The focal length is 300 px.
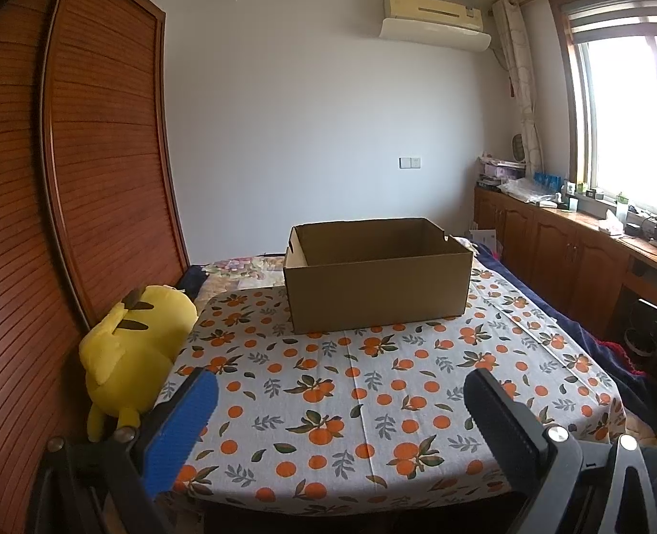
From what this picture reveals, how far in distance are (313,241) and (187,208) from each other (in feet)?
6.255

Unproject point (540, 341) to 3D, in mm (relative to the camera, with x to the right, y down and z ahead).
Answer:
(351, 119, 386)

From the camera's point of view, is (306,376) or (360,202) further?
(360,202)

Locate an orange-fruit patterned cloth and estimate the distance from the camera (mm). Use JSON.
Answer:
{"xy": [345, 399], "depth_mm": 341}

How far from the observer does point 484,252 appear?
4.589 ft

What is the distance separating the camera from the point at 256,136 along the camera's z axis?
1.991m

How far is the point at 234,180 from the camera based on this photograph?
6.910 feet

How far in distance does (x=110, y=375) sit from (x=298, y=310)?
1.445 ft

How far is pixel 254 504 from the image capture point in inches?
8.58

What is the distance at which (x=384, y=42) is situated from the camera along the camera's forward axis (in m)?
1.748

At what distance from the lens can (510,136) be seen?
2.044 meters

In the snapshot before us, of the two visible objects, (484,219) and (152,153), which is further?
(484,219)

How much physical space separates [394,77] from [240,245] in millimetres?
1803

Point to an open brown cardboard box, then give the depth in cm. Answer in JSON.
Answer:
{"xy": [377, 275], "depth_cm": 43.9}

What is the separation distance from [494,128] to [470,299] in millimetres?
2249

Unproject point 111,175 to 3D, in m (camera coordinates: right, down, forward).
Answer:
(-0.704, -0.308, 0.729)

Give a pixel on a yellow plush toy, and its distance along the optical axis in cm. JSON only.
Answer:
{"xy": [134, 351], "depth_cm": 54.1}

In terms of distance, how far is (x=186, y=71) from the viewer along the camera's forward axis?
1.722 meters

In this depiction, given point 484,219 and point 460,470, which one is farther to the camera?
point 484,219

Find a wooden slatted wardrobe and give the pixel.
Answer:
(81, 183)

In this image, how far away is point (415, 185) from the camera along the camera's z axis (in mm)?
2211
